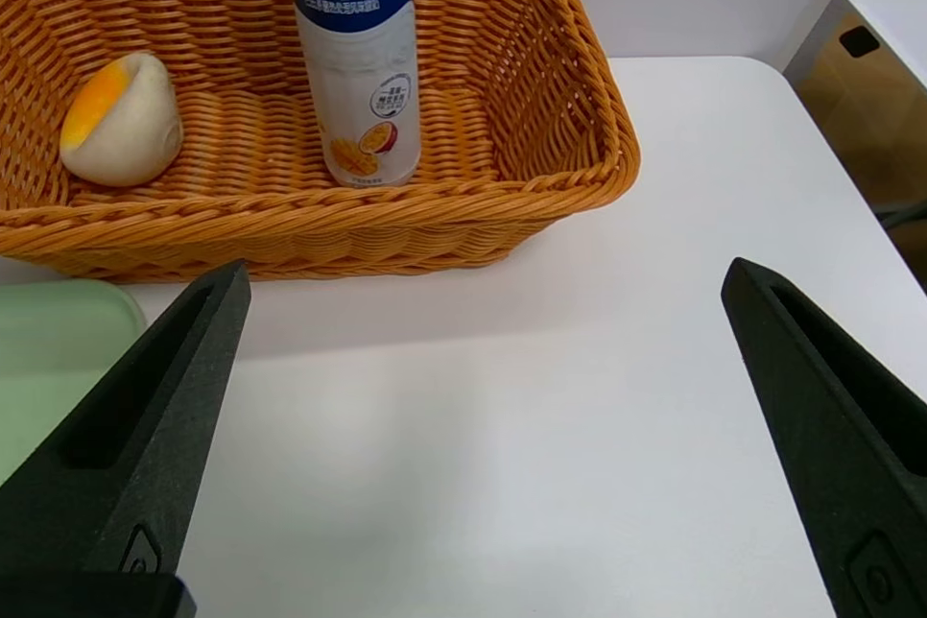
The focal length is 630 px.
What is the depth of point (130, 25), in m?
0.344
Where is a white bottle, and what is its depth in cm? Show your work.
Location: (357, 63)
Edge pixels: (308, 74), (418, 64)
Apparent span = √((418 − 308)² + (74 − 64)²) = 110 px
Actual span ≈ 4.8 cm
Distance = focal length × actual span ÷ apparent span = 630 × 4.8 ÷ 110 = 27.5 cm
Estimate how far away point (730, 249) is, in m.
0.362
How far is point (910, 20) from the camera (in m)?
0.951
